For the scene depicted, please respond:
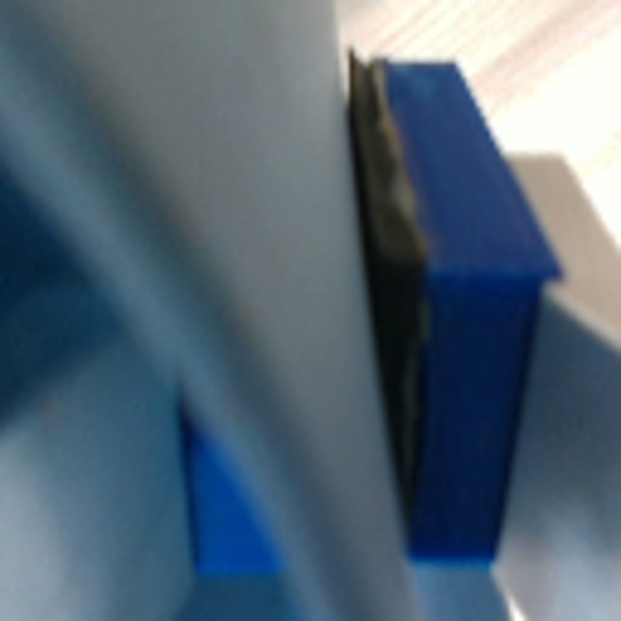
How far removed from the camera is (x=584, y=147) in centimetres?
15.5

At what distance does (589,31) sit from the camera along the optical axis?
14.2cm

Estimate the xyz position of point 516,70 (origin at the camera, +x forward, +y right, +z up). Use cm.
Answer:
(14.5, 4.9, 4.3)

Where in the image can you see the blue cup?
[477,317]

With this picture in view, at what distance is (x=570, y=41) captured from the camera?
0.143 metres

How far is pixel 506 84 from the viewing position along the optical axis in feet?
0.481

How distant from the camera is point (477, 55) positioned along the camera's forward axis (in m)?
0.144

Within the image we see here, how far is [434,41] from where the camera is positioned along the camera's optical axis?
0.467 ft

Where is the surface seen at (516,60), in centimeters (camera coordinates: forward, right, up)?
(14.4, 4.9, 4.4)

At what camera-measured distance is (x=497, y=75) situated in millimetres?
146

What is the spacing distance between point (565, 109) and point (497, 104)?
1.7 cm

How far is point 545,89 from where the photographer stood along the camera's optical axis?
5.80 inches
